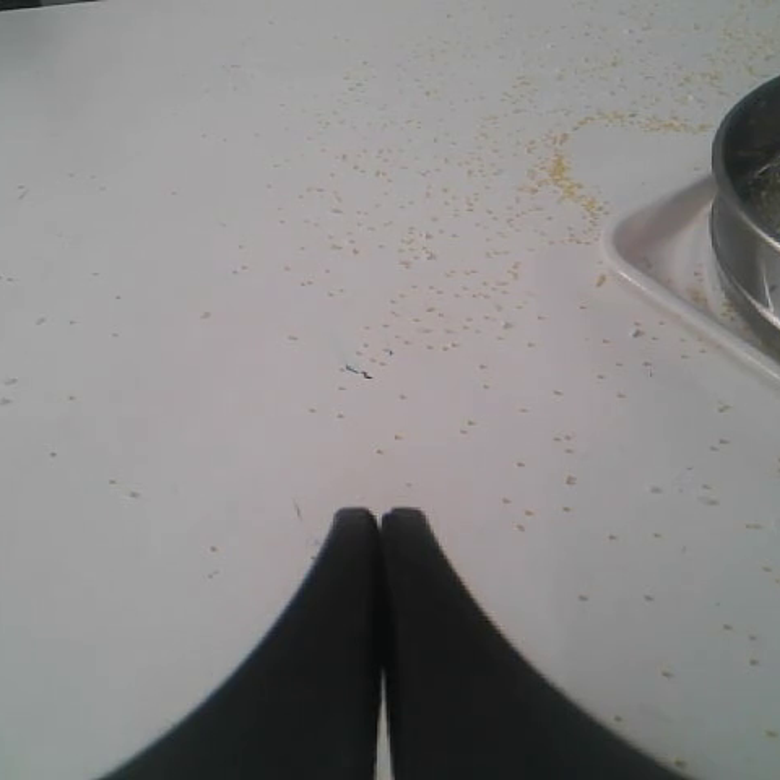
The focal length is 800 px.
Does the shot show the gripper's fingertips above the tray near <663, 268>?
No.
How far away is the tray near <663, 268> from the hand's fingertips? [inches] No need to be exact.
Something like 11 in.
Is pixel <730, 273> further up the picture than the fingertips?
Yes.
